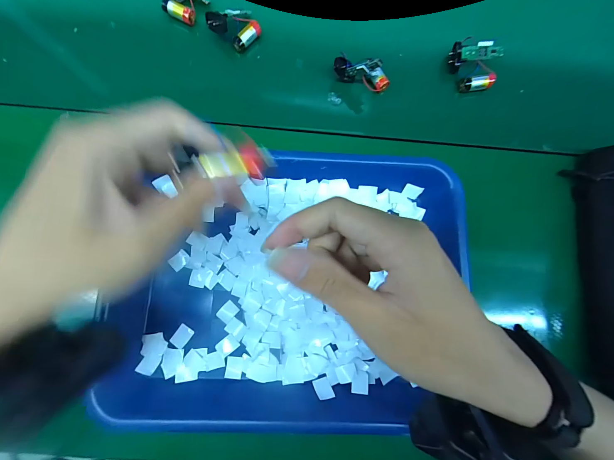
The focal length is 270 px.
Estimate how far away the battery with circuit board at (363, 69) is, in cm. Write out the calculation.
Edge pixels: (334, 72), (387, 76)
True span ≈ 5.9 cm
Span in pixels = sqrt((387 - 334)^2 + (76 - 72)^2) = 53 px
Depth = focal length * true span / span in pixels = 270 * 5.9 / 53 = 30.1 cm
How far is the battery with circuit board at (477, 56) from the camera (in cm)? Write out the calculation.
Edge pixels: (447, 54), (503, 54)
True span ≈ 6.5 cm
Span in pixels = 503 - 447 = 56 px
Depth = focal length * true span / span in pixels = 270 * 6.5 / 56 = 31.3 cm
